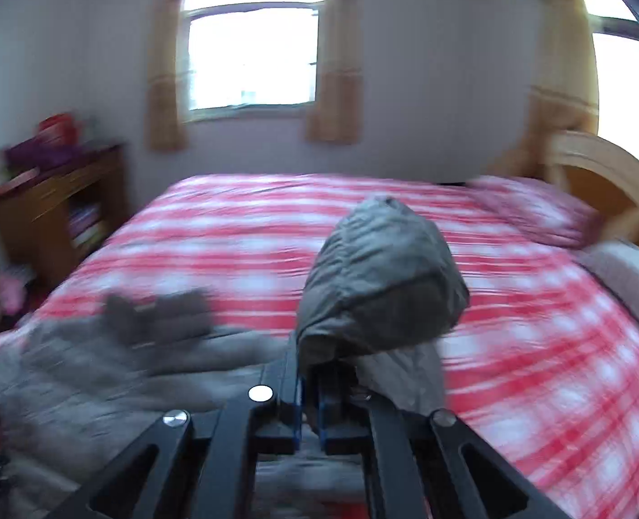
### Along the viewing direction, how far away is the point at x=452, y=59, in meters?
The point at x=452, y=59 sits about 1.735 meters away.

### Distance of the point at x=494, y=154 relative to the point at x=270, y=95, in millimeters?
Around 1799 millimeters, point to point.

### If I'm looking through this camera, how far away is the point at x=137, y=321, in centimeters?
Close to 34.6 centimeters.

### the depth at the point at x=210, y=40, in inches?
63.0 inches from the camera.

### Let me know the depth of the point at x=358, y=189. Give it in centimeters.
Somewhere near 124.0 centimeters.

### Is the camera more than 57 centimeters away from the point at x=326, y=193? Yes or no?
yes

